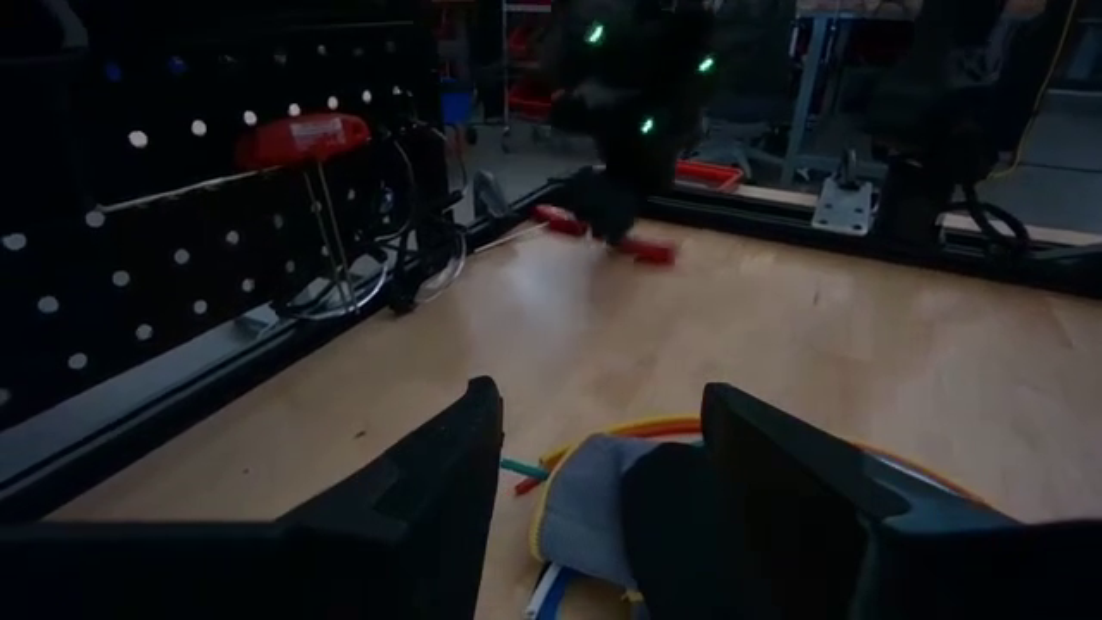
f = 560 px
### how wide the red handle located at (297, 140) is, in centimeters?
2.5 cm

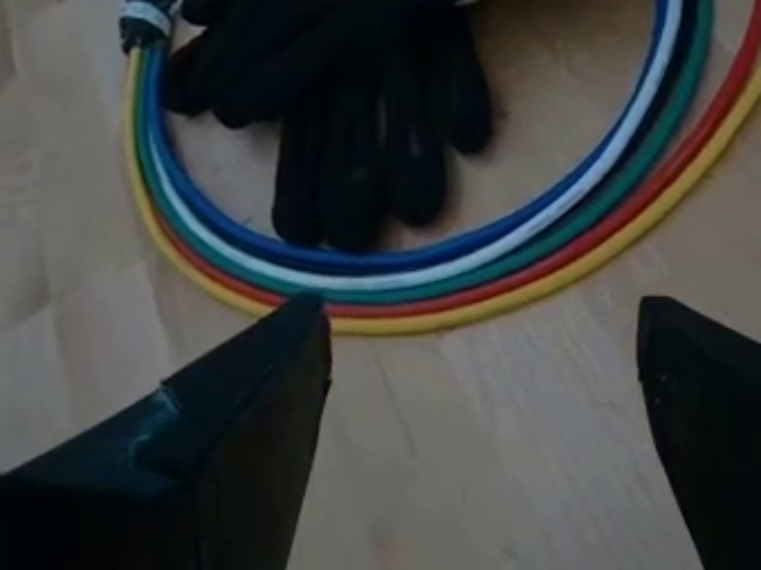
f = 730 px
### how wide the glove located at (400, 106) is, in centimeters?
8.8 cm

